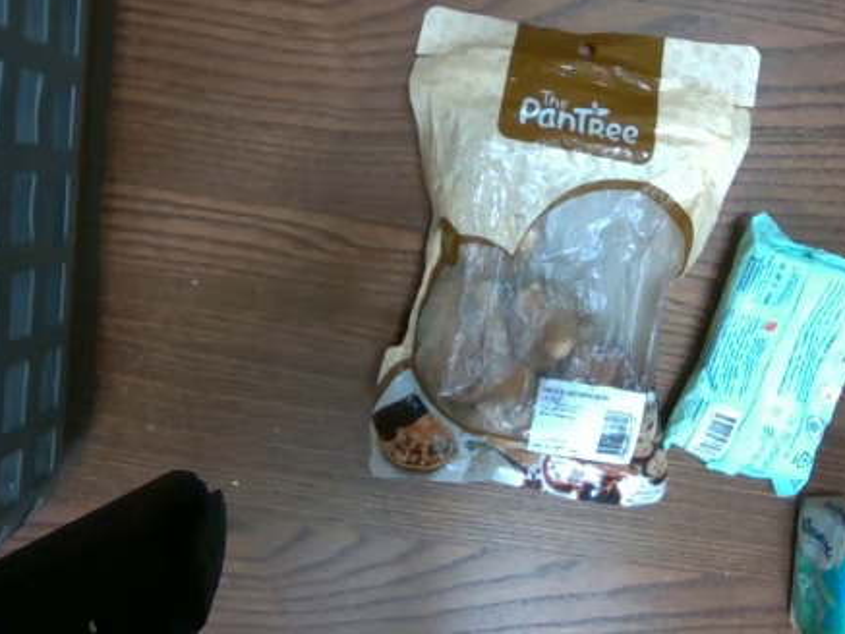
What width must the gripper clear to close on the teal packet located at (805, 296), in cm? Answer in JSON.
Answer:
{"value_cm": 7.1}
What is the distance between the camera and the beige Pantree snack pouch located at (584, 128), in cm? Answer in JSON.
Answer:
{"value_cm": 28.0}
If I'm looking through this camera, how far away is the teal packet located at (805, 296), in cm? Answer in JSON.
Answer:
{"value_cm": 29.2}
